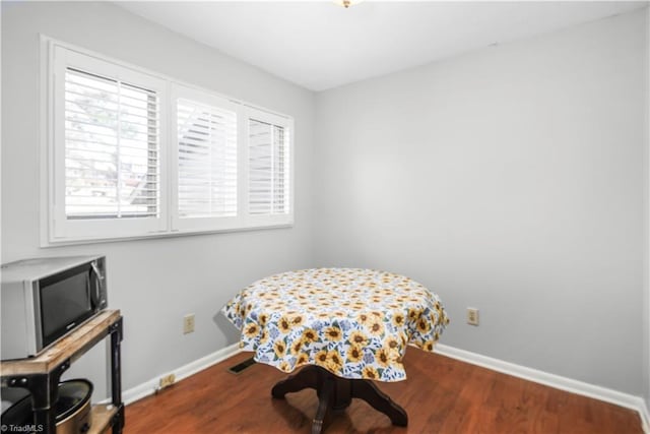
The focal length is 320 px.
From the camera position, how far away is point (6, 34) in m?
1.48

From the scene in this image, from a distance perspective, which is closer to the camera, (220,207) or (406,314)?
(406,314)

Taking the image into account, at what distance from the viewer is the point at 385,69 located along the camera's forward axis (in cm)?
274

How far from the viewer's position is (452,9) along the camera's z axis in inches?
74.9

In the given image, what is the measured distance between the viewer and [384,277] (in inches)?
83.0

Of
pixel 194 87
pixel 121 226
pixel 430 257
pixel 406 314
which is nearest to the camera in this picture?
pixel 406 314

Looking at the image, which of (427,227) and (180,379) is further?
(427,227)

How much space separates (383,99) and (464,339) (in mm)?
2106

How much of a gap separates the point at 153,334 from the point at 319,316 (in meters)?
1.28

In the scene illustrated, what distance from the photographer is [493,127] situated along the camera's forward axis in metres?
2.33

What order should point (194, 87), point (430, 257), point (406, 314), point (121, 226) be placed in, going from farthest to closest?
point (430, 257) > point (194, 87) > point (121, 226) > point (406, 314)

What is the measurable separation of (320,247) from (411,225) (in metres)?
1.02

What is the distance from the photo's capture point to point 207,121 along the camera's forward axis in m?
2.35

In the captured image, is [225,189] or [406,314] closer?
[406,314]

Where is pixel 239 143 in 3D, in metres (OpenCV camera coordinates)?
(-0.68, -0.58, 2.57)

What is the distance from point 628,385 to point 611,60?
1.95m

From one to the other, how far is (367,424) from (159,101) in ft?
7.45

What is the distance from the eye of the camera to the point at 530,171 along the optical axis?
2199 mm

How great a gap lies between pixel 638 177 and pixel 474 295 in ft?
3.98

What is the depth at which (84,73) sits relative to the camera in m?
1.75

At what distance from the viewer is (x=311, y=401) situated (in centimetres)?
195

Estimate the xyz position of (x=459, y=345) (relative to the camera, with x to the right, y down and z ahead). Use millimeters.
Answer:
(1053, 1002, 2533)

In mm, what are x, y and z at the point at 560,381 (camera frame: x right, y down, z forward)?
(1541, 1078, 2121)
